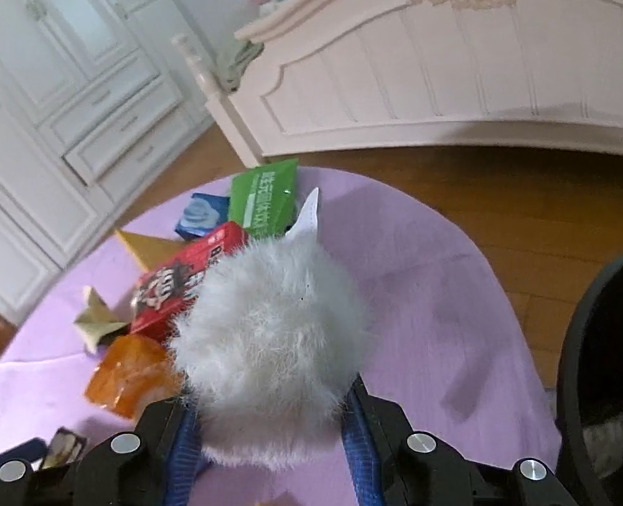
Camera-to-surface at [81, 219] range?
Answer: 1889 mm.
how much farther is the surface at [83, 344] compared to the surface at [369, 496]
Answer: 243 mm.
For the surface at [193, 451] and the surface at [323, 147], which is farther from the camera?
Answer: The surface at [323, 147].
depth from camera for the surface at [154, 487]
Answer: 61 mm.
